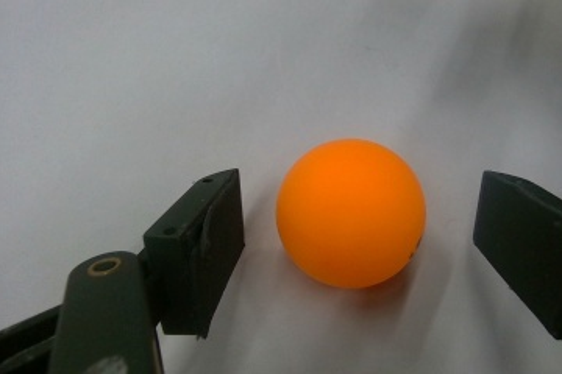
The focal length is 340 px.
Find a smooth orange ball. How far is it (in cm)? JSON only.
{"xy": [350, 201], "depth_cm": 7.7}
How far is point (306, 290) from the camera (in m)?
0.101
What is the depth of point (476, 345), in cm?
9.6
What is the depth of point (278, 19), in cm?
16.6
